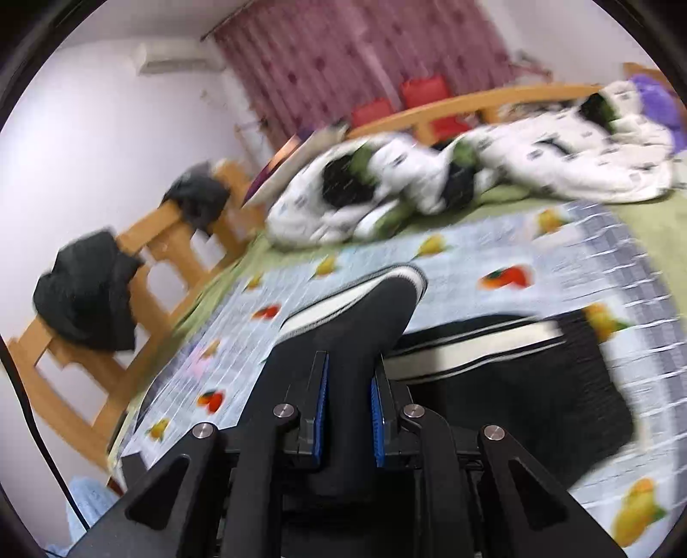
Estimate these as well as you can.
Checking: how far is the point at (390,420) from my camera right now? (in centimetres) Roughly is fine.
It's roughly 7 centimetres from the lens.
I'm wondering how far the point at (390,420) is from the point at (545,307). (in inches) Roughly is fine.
About 12 inches.
